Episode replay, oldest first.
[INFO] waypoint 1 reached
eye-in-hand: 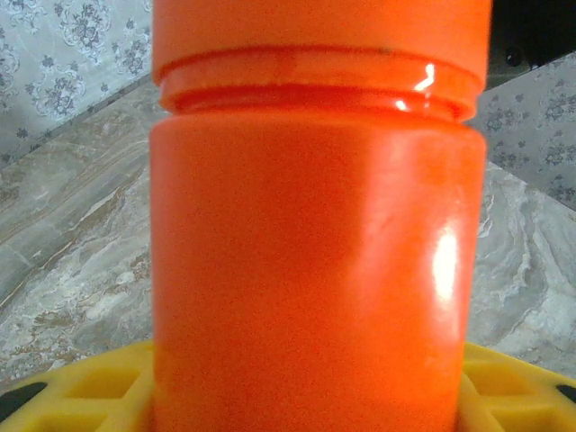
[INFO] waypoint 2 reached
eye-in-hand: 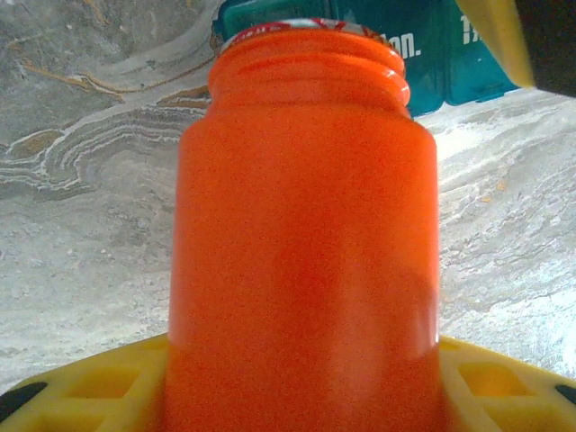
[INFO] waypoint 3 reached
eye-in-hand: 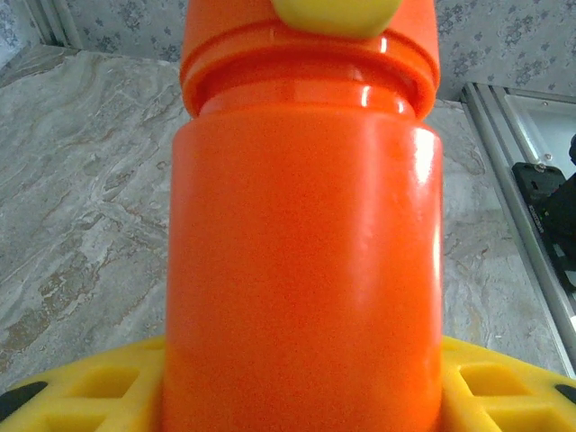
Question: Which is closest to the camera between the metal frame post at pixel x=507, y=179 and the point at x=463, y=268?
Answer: the point at x=463, y=268

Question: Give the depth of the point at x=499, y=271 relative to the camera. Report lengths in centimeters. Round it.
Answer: 39 centimeters

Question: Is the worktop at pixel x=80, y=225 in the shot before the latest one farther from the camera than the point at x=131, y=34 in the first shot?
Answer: no

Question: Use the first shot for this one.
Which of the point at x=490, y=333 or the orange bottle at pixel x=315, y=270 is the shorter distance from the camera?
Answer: the orange bottle at pixel x=315, y=270

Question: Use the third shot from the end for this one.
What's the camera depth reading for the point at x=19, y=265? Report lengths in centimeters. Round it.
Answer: 34 centimeters

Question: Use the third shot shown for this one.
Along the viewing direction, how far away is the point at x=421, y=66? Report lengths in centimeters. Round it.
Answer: 6 centimeters

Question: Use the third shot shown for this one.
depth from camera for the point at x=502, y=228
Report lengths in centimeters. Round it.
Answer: 43 centimeters

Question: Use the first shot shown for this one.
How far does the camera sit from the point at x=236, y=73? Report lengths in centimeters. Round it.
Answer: 5 centimeters

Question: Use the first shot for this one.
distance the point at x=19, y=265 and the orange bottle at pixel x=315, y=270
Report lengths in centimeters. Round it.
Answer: 40 centimeters

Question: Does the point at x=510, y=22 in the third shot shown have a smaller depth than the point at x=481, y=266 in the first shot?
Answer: no

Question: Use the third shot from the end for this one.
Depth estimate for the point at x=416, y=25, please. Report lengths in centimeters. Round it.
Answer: 5 centimeters

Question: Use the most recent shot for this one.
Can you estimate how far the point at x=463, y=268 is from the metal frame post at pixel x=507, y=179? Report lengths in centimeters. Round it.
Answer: 18 centimeters

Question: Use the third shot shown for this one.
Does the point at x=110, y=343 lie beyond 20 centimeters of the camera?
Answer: yes

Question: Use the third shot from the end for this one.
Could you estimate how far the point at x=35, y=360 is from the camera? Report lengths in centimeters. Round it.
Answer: 30 centimeters

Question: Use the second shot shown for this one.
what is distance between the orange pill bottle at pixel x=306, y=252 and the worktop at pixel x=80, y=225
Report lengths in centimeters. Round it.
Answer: 10 centimeters

